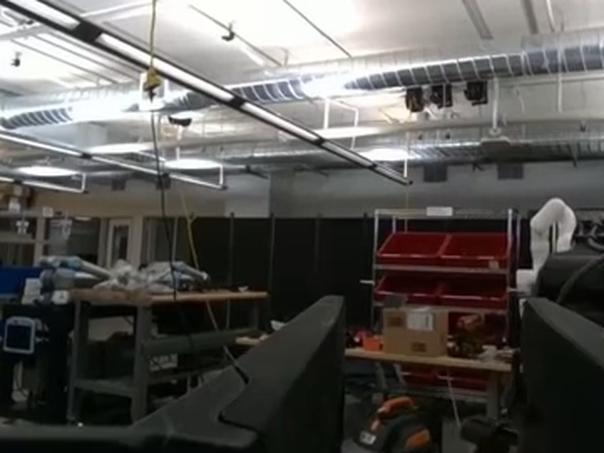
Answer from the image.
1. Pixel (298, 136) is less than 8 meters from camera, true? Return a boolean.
True
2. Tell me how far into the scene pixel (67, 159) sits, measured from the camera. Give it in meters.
5.88
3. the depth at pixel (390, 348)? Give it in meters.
2.85
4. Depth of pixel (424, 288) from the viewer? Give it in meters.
3.99
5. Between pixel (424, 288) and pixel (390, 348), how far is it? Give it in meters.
1.23
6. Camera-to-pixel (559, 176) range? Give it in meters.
4.70
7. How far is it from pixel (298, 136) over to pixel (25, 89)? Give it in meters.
2.59
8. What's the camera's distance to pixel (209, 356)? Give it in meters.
3.98
